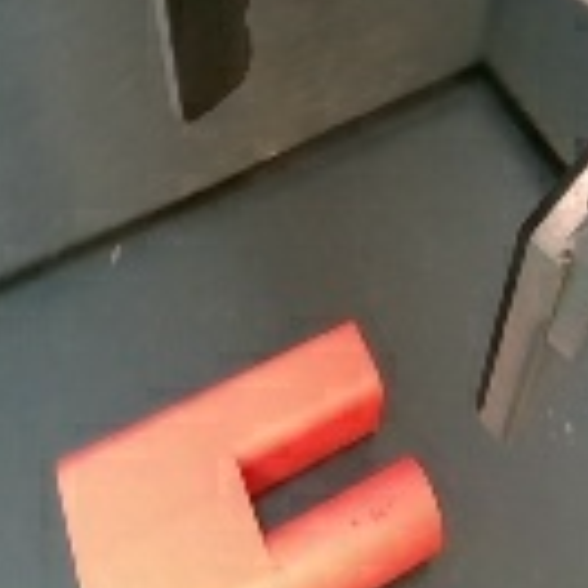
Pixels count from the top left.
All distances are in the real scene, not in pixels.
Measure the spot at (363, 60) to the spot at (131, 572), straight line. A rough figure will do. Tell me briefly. ~7 inches
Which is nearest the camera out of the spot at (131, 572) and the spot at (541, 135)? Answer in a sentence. It looks like the spot at (131, 572) is nearer.
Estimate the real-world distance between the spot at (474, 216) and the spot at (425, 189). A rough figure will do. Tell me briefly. Approximately 1 inch.
